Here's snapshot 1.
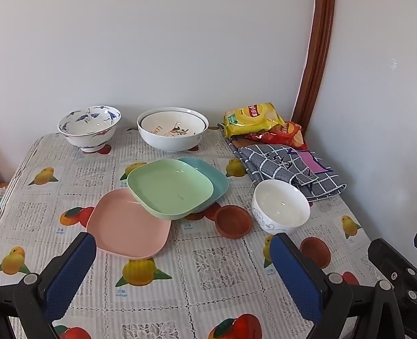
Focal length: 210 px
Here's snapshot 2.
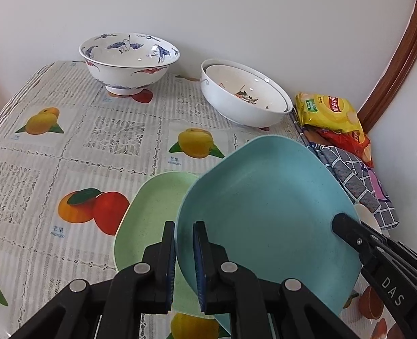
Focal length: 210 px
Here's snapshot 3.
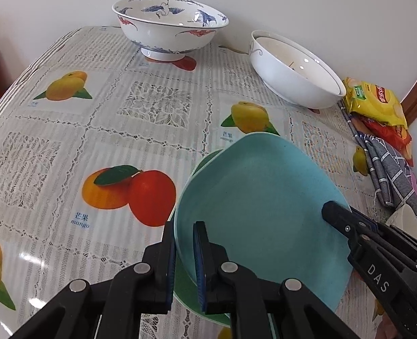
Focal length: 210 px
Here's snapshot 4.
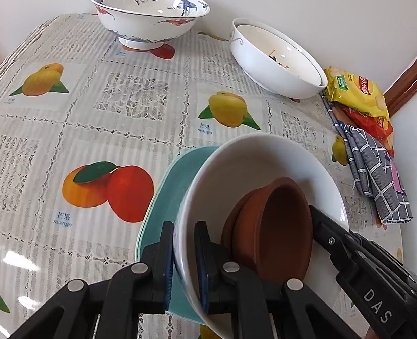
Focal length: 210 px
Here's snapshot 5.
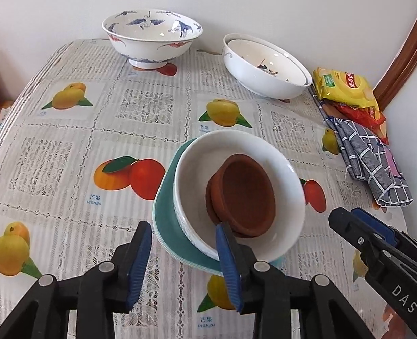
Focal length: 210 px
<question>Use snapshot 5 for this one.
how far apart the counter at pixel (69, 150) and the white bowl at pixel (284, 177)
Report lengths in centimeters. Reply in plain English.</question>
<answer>~25.1cm</answer>
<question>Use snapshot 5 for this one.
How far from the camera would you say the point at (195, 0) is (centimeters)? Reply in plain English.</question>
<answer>Depth: 34.3cm.</answer>
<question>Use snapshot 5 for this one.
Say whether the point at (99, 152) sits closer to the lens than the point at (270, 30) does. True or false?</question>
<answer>True</answer>
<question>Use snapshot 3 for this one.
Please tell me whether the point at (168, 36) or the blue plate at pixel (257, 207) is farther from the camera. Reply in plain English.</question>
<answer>The point at (168, 36), it's more distant.</answer>
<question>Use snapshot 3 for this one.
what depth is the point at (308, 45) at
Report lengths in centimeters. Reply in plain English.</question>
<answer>Its depth is about 38.2cm.</answer>
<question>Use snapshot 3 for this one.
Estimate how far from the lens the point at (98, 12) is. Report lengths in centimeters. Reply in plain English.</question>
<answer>Estimated at 30.0cm.</answer>
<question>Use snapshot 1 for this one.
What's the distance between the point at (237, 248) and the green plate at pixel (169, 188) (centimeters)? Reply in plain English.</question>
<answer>Approximately 17.3cm.</answer>
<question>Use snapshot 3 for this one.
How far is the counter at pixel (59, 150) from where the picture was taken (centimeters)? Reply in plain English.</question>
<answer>I'd say 16.7cm.</answer>
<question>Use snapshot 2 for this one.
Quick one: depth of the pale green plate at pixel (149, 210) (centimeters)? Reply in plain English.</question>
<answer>That's 20.8cm.</answer>
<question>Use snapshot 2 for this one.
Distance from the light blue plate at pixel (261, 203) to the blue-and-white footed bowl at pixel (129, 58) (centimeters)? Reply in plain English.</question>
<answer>I'd say 39.3cm.</answer>
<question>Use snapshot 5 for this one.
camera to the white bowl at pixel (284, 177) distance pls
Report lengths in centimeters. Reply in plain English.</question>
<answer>19.8cm or so.</answer>
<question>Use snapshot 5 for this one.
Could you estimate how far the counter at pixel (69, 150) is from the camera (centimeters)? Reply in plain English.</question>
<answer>Looks like 21.5cm.</answer>
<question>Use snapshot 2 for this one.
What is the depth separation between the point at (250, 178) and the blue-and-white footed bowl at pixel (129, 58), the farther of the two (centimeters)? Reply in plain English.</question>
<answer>Just about 21.5cm.</answer>
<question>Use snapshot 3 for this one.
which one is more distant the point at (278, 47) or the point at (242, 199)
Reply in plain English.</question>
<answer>The farther one is the point at (278, 47).</answer>
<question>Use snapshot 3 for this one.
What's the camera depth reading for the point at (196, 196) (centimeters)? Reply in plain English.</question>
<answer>Depth: 12.6cm.</answer>
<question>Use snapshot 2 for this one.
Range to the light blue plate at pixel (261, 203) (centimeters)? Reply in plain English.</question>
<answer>It's roughly 15.1cm from the lens.</answer>
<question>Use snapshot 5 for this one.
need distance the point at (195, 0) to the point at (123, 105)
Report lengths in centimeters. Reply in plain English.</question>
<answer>Best guess: 30.4cm.</answer>
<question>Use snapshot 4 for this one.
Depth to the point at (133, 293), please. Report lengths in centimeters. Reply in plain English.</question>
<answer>It's 6.0cm away.</answer>
